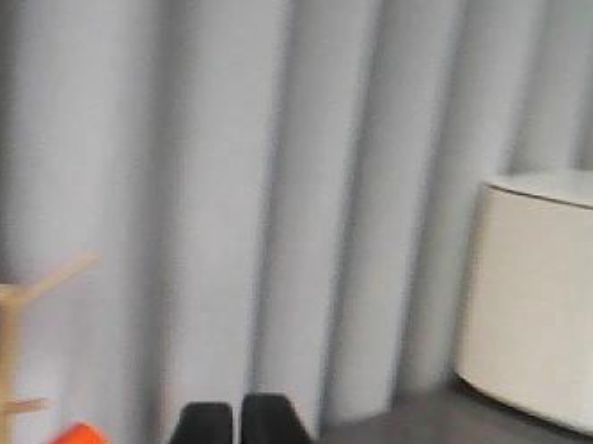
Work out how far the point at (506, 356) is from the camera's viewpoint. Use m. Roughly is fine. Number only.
1.08
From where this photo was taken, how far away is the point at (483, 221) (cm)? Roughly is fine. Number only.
108
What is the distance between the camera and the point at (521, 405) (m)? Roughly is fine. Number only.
1.08
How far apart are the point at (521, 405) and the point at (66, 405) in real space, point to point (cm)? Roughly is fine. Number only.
59
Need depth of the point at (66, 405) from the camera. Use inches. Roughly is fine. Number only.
28
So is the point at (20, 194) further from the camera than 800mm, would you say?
no
